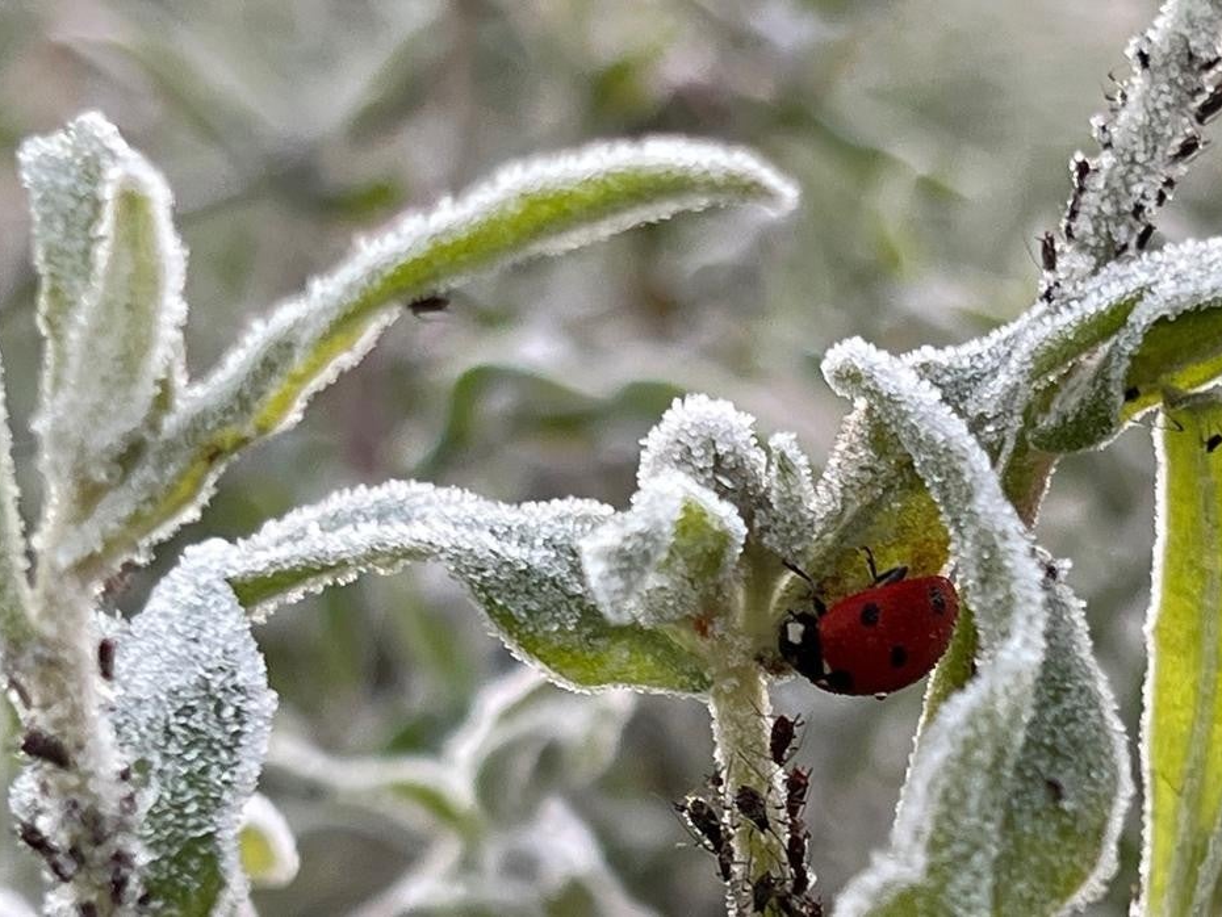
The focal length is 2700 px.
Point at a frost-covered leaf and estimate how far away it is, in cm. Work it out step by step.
Location: (393, 281)
Edge pixels: (63, 547), (732, 149)
Size in pixels = sqrt((732 - 63)^2 + (547 - 149)^2) = 778 px
Physical size: about 2.9 cm
Depth = focal length * physical size / size in pixels = 2700 * 2.9 / 778 = 10.1 cm
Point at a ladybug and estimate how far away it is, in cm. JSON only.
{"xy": [871, 632], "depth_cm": 10.3}
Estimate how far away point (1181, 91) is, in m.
0.10
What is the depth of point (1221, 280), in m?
0.09
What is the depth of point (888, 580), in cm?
10.3
